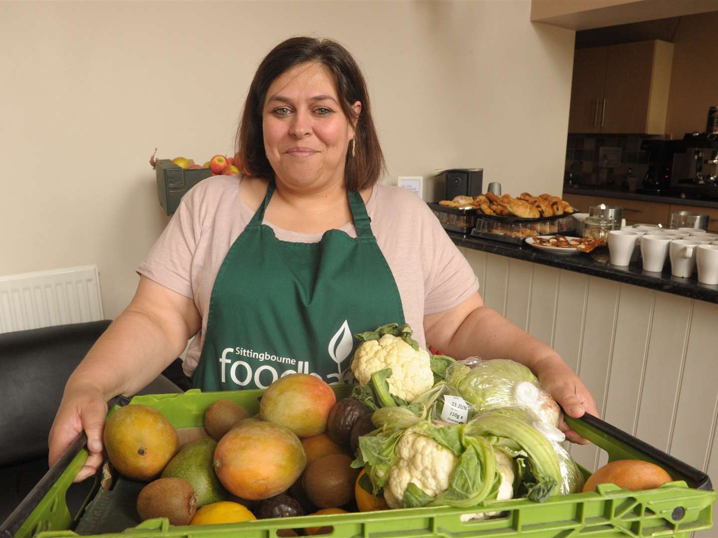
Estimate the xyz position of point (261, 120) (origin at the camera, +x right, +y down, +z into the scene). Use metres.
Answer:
(-0.22, -0.33, 1.25)

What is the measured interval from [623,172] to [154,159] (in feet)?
14.3

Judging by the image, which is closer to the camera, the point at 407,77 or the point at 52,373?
the point at 52,373

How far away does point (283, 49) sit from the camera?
1.13 metres

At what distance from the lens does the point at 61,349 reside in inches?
71.7

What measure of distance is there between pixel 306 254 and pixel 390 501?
620 mm

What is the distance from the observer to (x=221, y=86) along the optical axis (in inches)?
93.8

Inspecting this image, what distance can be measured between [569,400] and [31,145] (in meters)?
2.03

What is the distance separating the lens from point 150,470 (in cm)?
64

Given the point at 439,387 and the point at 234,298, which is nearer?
the point at 439,387

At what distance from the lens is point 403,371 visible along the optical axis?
2.49ft

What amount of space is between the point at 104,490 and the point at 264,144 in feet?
2.66

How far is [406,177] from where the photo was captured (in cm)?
297

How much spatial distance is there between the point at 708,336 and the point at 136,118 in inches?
85.4

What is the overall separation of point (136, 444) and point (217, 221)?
606mm

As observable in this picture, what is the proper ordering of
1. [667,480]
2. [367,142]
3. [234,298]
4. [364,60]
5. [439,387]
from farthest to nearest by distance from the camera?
[364,60], [367,142], [234,298], [439,387], [667,480]

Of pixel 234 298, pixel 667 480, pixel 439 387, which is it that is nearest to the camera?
pixel 667 480

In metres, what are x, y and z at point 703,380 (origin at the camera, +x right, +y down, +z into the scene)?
(1.10, 0.36, 1.85)

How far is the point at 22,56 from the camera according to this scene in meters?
1.97

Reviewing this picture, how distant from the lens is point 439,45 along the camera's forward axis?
2.96 m

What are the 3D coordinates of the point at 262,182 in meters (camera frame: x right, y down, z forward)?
(-0.22, -0.19, 1.26)

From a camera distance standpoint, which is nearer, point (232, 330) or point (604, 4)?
point (232, 330)

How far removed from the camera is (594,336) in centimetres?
217
